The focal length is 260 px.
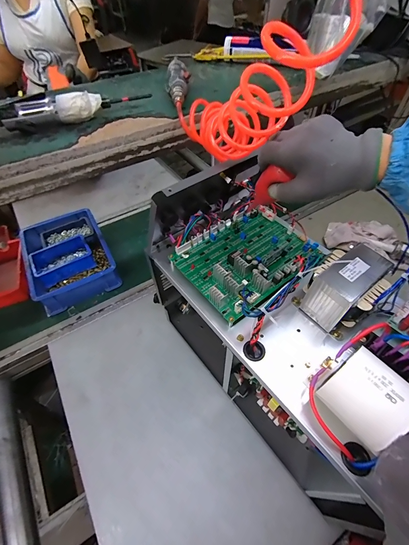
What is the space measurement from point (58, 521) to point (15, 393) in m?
0.422

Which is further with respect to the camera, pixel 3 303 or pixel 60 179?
pixel 3 303

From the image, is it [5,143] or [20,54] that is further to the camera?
[20,54]

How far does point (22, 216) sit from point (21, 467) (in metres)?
0.789

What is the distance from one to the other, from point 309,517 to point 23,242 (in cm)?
90.3

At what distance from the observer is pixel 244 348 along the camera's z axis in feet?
1.196

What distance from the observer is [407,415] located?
0.792ft

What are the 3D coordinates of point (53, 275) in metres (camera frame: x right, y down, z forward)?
(-0.396, 0.009, 0.688)

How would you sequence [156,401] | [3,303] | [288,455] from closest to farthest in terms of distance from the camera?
[288,455] → [156,401] → [3,303]

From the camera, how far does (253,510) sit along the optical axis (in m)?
0.453

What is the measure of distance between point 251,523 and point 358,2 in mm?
674

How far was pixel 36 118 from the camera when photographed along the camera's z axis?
0.450 metres

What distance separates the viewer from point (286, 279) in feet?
1.334

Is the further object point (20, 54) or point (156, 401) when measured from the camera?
point (20, 54)

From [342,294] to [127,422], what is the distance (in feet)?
1.543

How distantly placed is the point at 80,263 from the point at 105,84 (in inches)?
17.05

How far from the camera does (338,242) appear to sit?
778mm

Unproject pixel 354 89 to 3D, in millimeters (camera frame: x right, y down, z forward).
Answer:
(385, -471, 675)

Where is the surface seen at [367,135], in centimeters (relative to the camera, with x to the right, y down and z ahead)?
(18.0, -15.1, 29.0)

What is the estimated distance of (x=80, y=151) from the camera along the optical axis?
0.434 m

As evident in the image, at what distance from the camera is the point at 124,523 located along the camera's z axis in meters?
0.442

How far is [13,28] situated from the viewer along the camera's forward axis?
100.0cm

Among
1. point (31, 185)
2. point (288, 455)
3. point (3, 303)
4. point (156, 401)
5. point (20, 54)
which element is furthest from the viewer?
point (20, 54)
